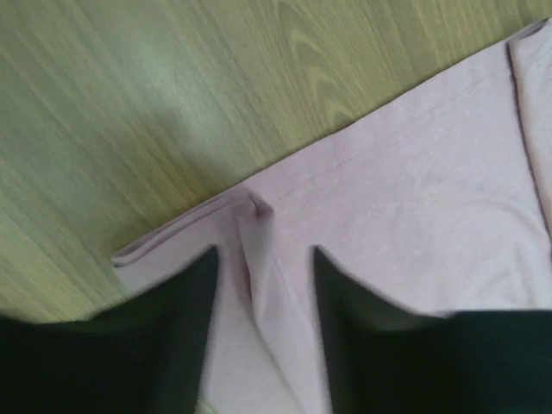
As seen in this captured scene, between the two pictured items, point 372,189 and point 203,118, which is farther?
point 372,189

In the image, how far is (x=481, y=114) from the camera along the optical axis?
241 mm

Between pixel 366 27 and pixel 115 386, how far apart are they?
0.693 feet

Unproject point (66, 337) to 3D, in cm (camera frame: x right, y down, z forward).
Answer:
(-2.8, 1.7, 4.4)

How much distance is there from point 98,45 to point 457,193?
0.24 m

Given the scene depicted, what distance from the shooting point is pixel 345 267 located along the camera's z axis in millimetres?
227

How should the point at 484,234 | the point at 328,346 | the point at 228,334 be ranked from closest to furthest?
the point at 328,346 → the point at 228,334 → the point at 484,234

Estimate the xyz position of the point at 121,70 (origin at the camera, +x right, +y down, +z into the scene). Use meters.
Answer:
(-0.075, -0.067, 0.159)

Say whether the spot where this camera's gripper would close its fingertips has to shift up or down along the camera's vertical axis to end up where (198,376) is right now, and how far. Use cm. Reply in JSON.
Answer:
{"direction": "down", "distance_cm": 3.6}

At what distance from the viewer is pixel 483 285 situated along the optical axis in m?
0.28

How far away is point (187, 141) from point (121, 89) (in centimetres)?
3.9

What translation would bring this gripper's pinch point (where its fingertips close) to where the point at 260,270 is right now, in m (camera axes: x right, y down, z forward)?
(-0.004, 0.017, 0.056)

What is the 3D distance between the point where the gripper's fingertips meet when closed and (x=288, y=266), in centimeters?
6.5

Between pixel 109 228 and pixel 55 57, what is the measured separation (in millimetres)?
82

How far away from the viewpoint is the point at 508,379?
0.03 m

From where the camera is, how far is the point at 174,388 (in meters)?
0.09

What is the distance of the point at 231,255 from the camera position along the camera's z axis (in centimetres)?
19.7

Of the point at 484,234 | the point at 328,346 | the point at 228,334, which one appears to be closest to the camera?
the point at 328,346

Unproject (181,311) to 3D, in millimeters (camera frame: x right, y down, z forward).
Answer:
(-26, 28, 92)

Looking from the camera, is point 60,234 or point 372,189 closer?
point 60,234

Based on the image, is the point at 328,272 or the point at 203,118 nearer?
the point at 328,272

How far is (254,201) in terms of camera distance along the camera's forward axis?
0.635ft

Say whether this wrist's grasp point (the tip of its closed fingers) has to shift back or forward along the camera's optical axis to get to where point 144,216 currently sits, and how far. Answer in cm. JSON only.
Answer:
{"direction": "forward", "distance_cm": 2.7}

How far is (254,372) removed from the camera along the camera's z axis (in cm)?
21.9

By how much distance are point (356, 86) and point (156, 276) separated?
16.0 centimetres

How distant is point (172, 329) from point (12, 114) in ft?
0.43

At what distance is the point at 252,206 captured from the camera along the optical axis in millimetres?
194
